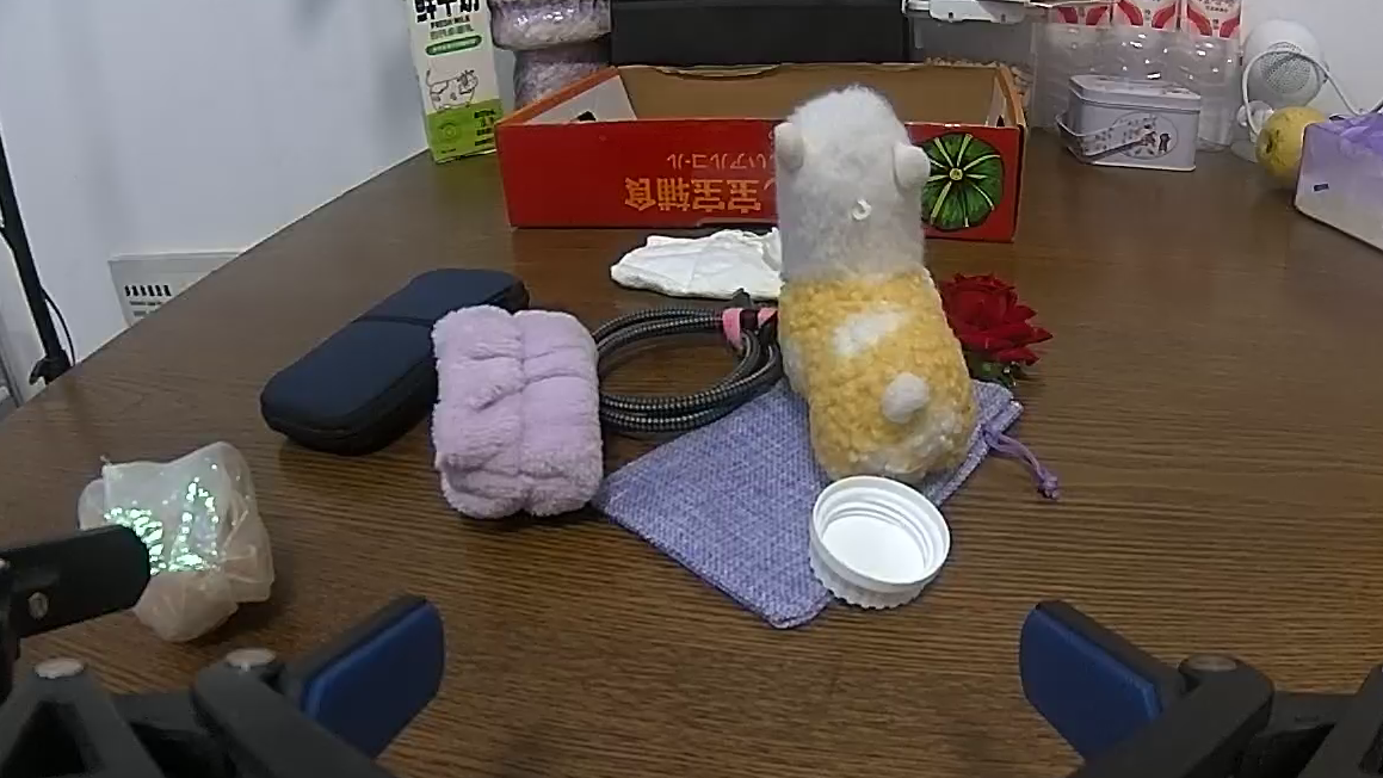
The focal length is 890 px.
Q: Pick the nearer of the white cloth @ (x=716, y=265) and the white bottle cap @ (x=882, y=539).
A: white bottle cap
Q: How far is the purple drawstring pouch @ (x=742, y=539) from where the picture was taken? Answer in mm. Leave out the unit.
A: 275
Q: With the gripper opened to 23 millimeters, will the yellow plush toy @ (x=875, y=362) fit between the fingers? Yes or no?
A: No.
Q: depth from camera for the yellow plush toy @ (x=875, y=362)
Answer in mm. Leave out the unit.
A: 265
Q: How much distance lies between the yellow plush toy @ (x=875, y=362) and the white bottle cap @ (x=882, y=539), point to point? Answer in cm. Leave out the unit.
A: 5.4
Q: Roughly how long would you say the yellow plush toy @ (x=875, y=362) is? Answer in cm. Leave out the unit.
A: 12.6
